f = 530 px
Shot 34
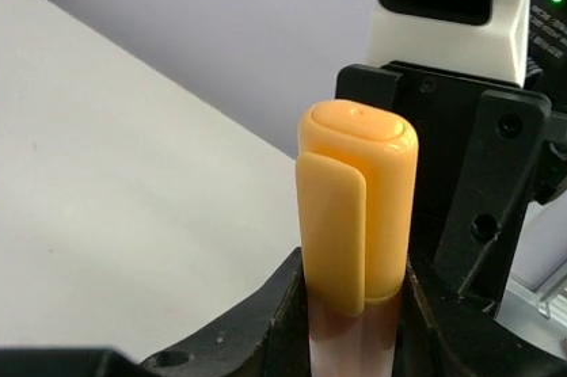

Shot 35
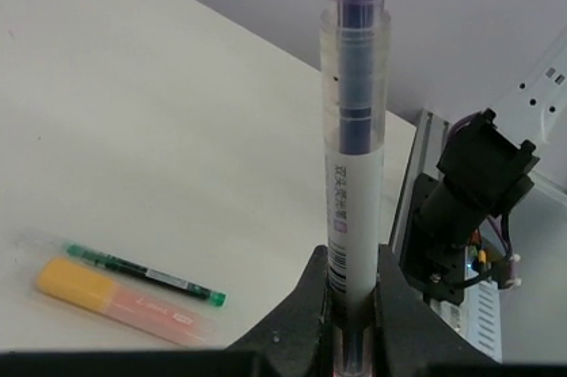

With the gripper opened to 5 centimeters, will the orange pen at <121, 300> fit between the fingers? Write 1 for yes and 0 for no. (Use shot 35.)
1
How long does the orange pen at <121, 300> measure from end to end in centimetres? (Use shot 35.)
10.7
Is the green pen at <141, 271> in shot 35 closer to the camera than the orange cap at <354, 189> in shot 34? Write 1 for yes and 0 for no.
0
